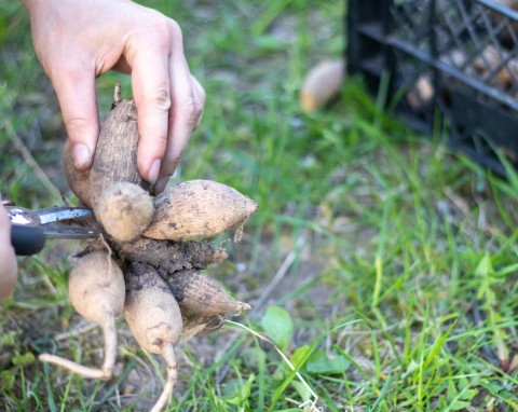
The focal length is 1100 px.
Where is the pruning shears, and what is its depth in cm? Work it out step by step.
Location: (45, 227)
Edge pixels: (11, 230), (101, 230)
Size in the image = 101 − 11 = 90 px
Actual size ≈ 6.1 cm
Distance = focal length × actual size / size in the image = 1100 × 6.1 / 90 = 74.6 cm
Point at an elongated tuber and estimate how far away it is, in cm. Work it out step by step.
Location: (96, 306)
Edge pixels: (90, 376), (100, 250)
Size in the image = √((100 − 90)² + (376 − 250)²) = 126 px
Actual size ≈ 8.5 cm
Distance = focal length × actual size / size in the image = 1100 × 8.5 / 126 = 74.2 cm
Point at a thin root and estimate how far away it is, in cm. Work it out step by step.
Location: (76, 367)
Edge pixels: (39, 356), (109, 378)
Size in the image = √((109 − 39)² + (378 − 356)²) = 73 px
Actual size ≈ 4.7 cm
Distance = focal length × actual size / size in the image = 1100 × 4.7 / 73 = 70.8 cm
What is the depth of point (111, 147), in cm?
77.6
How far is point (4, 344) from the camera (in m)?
0.86
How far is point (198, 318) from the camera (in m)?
0.79
